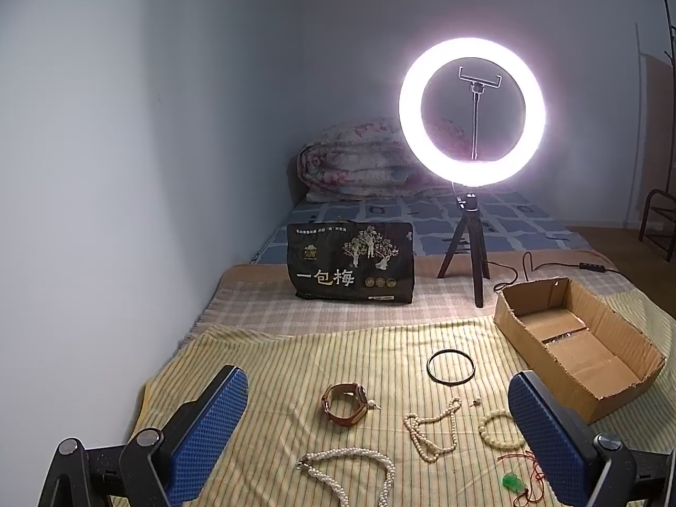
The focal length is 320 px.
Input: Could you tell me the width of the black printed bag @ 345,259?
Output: ~145 millimeters
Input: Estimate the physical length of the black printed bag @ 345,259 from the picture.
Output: ~237 millimeters
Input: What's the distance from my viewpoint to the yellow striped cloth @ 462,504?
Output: ~262 millimeters
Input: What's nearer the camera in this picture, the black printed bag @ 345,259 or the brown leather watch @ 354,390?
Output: The brown leather watch
